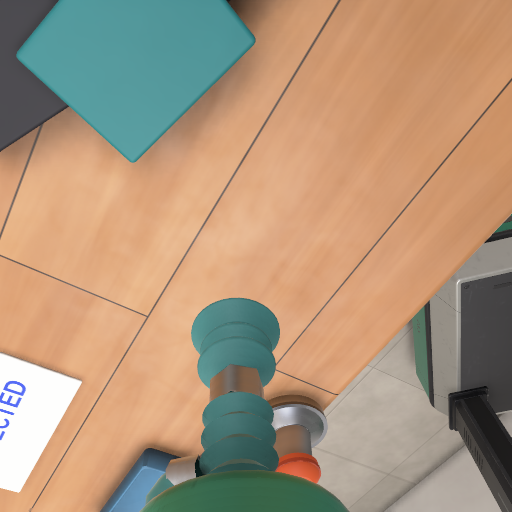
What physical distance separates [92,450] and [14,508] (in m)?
0.133

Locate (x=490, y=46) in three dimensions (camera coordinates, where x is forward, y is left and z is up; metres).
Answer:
(0.265, -0.143, 0.127)

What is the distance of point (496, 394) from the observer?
114.9 centimetres

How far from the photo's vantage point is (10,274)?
1.066 ft

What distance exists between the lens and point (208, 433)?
0.090m

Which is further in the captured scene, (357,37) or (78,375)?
(78,375)

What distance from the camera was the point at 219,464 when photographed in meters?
0.084

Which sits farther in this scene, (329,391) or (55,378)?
(329,391)

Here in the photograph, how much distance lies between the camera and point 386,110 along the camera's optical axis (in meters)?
0.281

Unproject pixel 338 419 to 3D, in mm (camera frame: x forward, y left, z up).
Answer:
(1538, -291, -576)

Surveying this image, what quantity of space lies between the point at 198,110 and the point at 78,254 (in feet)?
0.453

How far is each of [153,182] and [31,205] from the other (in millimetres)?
86

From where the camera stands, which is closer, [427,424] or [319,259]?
[319,259]

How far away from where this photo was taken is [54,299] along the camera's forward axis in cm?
33.8

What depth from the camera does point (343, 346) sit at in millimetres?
380

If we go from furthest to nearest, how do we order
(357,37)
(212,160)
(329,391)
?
(329,391) → (212,160) → (357,37)

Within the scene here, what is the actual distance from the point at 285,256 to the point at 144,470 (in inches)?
11.06

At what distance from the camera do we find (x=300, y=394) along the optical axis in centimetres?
40.7

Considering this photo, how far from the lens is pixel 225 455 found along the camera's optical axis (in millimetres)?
84

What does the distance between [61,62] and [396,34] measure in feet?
0.624

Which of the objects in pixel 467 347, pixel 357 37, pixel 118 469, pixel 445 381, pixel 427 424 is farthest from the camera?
pixel 427 424

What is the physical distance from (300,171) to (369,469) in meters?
1.704

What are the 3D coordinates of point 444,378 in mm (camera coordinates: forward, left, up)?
(1155, -499, -324)
